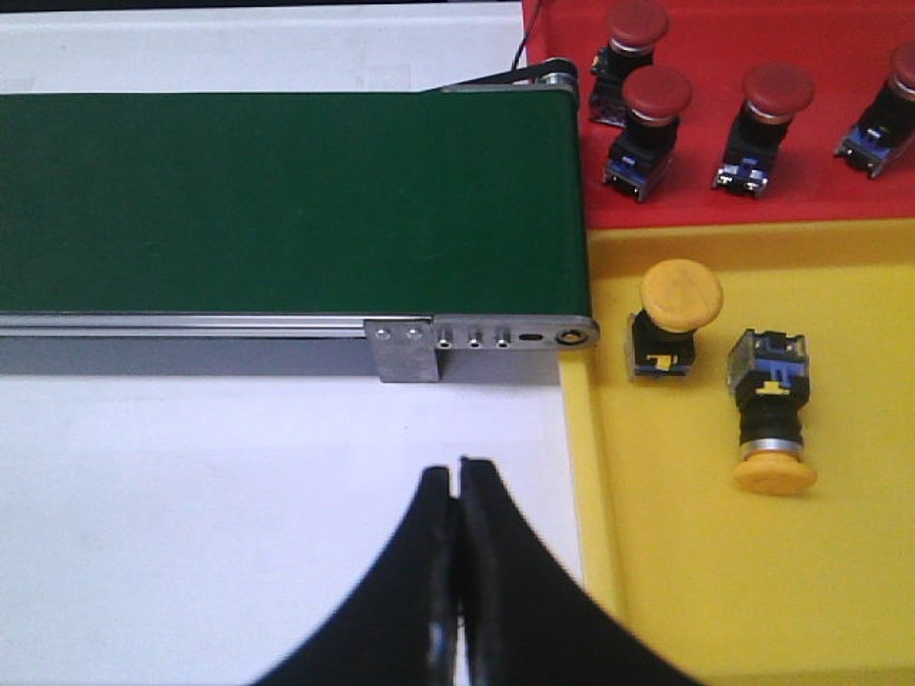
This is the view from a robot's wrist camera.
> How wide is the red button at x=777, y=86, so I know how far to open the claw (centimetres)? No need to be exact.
4
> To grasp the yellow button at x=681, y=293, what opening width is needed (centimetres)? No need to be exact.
4
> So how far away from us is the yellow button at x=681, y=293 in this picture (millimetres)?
331
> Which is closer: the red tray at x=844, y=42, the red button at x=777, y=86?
red button
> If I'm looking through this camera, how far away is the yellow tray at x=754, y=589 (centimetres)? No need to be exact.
34
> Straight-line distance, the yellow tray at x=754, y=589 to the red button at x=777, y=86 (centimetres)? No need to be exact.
26
